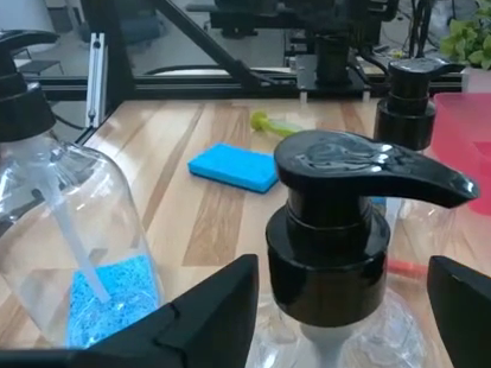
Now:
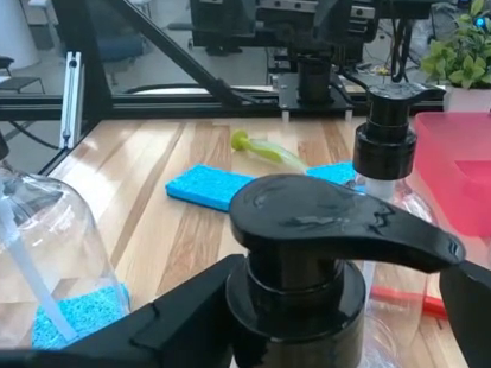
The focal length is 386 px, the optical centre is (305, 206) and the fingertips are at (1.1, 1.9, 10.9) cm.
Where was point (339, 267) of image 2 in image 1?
[370, 212]
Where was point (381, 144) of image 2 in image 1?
[402, 116]
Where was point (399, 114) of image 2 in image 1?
[419, 88]
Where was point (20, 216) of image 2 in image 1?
[65, 182]
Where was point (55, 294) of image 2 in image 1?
[91, 259]
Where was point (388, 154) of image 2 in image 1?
[408, 126]
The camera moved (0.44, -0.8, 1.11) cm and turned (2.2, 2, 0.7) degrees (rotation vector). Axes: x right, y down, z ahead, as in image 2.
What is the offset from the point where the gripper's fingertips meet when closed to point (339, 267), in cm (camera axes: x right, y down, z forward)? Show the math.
Same point in image 1: (370, 212)
Lens distortion: small
Corrected for the turn = (370, 212) rotated by (-2.2, -2, -0.7) degrees = (356, 226)
Disparity in y = 226 - 267 = -41 px
Pixels from centre = 226 - 206 = 20 px
Depth = (focal length * move down - pixels from centre * move ahead) / disparity = (386 * (-0.8) - 20 * 1.11) / (-41) = (-308.8 - 22.2) / (-41) = -331 / (-41) = 8.1 cm
Right of the camera = (x - centre x) * depth / focal length = (339 - 305) * 8.1 / 386 = 0.7 cm
Down from the camera = (y - centre y) * depth / focal length = (267 - 206) * 8.1 / 386 = 1.3 cm
From the fingertips = (right, down, depth) - fingertips = (0.7, 1.3, 8.1) - (1.1, 1.9, 10.9) = (-0.4, -0.6, -2.8) cm
Between the fingers? maybe
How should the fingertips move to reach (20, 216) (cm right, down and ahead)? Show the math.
Same point in image 1: (65, 182)
Lens distortion: small
Corrected for the turn = (65, 182) rotated by (-2.2, -2, -0.7) degrees = (46, 200)
Disparity in x = 46 - 20 = 26 px
Pixels from centre = 46 - 305 = -259 px
Depth = (focal length * move right - pixels from centre * move ahead) / disparity = (386 * 0.44 - (-259) * 1.11) / 26 = (169.84 - (-287.49)) / 26 = 457.33 / 26 = 17.6 cm
Right of the camera = (x - centre x) * depth / focal length = (20 - 305) * 17.6 / 386 = -13.0 cm
Down from the camera = (y - centre y) * depth / focal length = (216 - 206) * 17.6 / 386 = 0.5 cm
From the fingertips = (right, down, depth) - fingertips = (-13.0, 0.5, 17.6) - (1.1, 1.9, 10.9) = (-14.1, -1.4, 6.7) cm
Between the fingers? no
